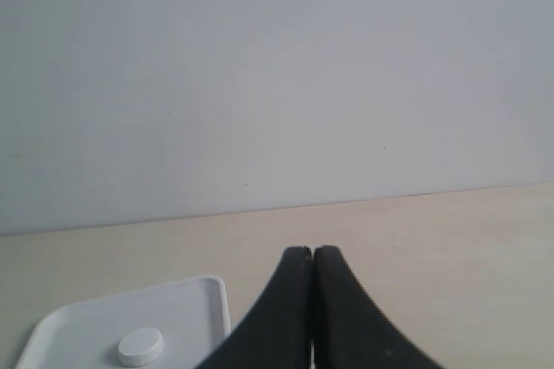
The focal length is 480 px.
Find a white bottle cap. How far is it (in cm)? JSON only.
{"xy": [140, 347], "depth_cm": 44.6}
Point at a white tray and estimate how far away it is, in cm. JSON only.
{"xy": [70, 361], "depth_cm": 45.5}
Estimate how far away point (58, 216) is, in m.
0.733
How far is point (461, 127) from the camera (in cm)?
69.8
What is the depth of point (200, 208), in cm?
73.5
